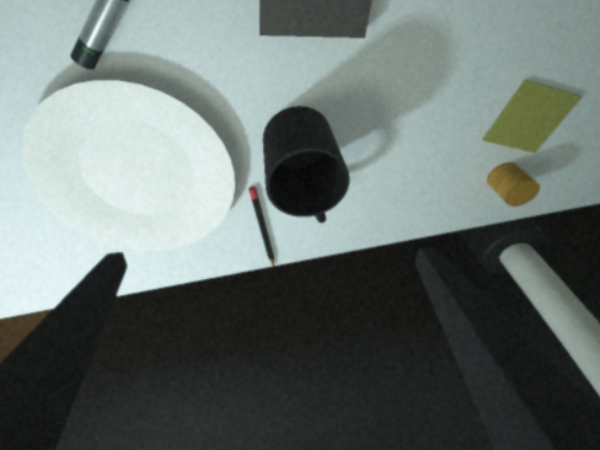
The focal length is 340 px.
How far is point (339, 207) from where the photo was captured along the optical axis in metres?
0.445

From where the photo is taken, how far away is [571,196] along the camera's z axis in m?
0.478

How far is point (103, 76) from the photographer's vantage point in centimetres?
29.9

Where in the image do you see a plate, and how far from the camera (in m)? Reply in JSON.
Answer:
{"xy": [128, 165], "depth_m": 0.362}

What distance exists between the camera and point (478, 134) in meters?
0.396

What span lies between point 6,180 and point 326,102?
14.69 inches

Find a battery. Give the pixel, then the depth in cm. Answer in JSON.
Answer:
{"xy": [100, 26], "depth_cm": 25.4}

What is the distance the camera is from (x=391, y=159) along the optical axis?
40.4 cm

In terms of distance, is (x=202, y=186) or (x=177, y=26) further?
(x=202, y=186)

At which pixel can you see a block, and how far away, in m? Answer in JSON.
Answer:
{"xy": [314, 9], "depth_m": 0.270}

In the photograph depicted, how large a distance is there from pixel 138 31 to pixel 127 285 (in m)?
0.368

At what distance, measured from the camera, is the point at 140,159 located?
0.358 meters

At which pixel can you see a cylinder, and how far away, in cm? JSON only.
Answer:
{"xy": [513, 185], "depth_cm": 40.4}

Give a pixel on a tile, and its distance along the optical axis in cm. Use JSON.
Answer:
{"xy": [531, 116], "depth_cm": 38.3}

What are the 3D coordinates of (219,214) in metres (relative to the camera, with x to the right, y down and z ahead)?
(-0.099, -0.013, 0.405)

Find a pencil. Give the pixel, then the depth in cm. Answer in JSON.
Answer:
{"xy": [262, 223], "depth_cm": 43.7}

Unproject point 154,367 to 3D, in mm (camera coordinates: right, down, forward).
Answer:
(-274, 264, 631)

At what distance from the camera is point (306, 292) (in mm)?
697

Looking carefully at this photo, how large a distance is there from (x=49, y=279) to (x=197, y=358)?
0.288 metres

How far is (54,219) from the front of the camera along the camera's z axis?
1.326ft

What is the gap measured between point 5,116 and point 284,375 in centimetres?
52.7
